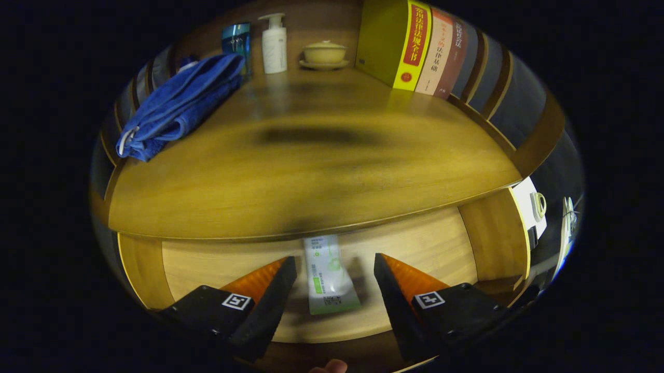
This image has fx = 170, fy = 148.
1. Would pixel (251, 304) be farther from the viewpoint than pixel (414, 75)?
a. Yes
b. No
b.
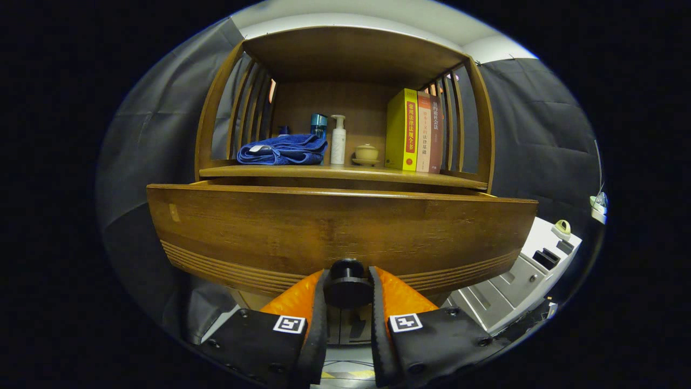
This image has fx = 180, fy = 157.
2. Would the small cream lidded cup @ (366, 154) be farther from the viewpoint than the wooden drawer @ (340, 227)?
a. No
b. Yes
b.
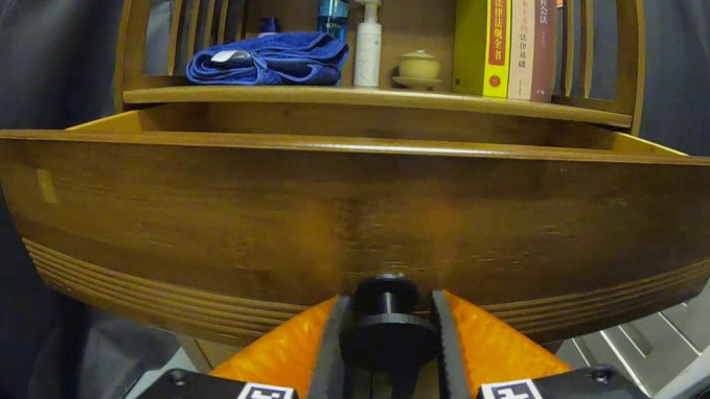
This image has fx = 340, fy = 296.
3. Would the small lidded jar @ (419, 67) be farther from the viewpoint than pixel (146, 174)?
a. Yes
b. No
a.
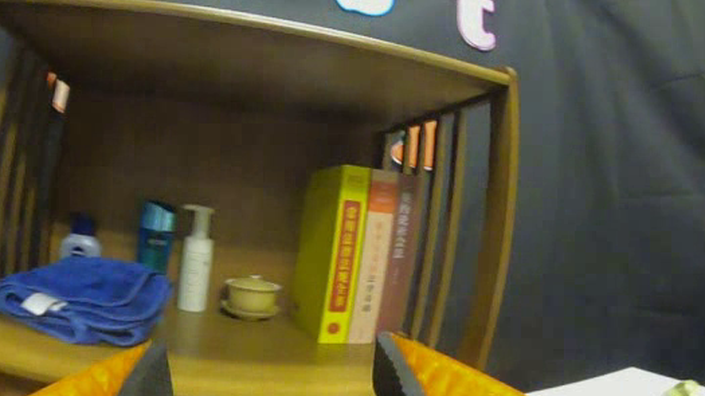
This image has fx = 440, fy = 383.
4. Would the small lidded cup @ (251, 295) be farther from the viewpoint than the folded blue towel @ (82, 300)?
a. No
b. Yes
b.
